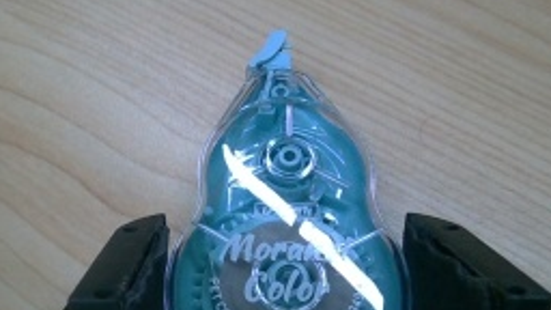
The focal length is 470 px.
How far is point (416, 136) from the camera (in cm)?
12.9
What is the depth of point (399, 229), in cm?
11.9
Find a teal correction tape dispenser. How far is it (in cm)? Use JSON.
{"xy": [287, 291], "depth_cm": 8.2}
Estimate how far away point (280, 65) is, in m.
0.11
